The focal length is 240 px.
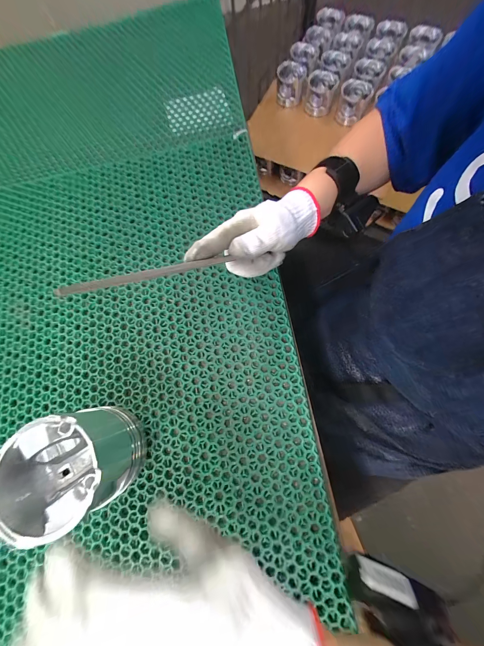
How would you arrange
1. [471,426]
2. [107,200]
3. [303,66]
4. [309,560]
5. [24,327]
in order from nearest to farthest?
[471,426] < [309,560] < [24,327] < [107,200] < [303,66]

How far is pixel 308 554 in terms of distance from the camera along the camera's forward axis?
245 mm

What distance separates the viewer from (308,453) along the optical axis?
0.266 meters

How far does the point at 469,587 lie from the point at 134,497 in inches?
35.63

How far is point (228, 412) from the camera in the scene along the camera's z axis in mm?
283

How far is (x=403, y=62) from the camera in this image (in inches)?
30.52

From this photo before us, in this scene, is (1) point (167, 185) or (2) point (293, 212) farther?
(1) point (167, 185)

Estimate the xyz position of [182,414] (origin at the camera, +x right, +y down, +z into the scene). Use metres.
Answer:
(-0.069, 0.107, 0.285)

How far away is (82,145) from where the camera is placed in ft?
1.283

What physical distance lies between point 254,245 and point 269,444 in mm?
214

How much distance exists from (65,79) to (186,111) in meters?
0.243

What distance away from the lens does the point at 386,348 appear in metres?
0.281

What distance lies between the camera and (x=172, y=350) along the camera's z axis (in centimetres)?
30.3

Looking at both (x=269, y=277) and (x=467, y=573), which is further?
(x=467, y=573)

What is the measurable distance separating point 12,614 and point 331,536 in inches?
13.21

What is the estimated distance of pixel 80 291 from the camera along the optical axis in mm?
328

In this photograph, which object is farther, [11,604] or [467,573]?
[467,573]

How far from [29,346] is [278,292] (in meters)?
0.331

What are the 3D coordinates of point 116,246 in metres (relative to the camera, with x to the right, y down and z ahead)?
(-0.175, -0.107, 0.340)

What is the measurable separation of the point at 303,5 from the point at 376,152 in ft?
3.630

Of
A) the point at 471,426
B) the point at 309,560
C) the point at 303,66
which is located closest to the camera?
the point at 471,426

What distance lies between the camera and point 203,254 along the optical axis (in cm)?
21.9

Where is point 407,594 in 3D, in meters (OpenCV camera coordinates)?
(0.132, 0.217, 0.194)
